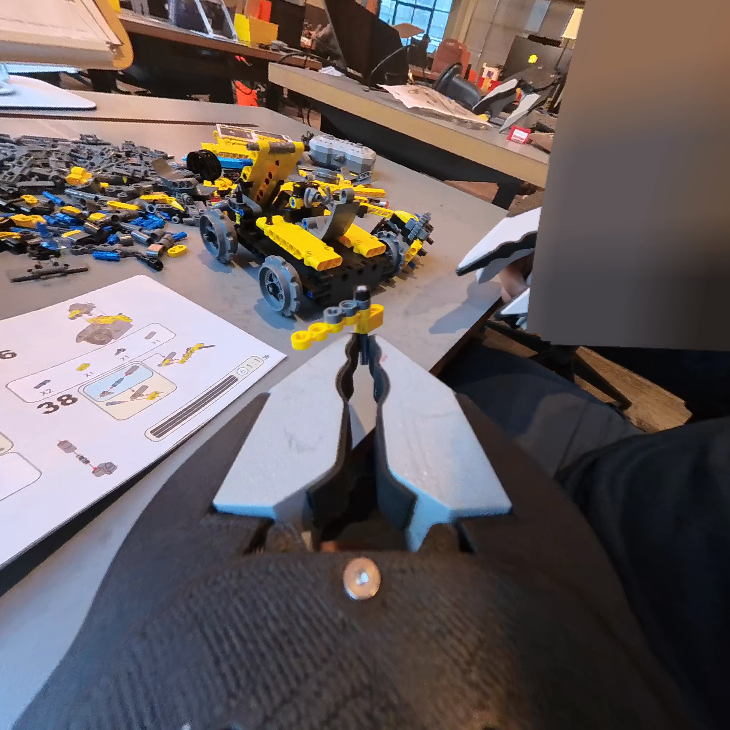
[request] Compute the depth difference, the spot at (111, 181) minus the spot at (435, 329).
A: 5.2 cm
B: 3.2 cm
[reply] A: 5.2 cm
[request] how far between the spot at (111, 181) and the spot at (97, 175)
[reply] 1.1 cm
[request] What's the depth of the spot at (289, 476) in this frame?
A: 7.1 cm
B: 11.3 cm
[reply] A: 7.1 cm
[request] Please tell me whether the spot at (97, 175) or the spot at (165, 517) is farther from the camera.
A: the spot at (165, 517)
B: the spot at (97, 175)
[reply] B: the spot at (97, 175)
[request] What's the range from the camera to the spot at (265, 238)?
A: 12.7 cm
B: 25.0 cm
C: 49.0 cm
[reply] B: 25.0 cm
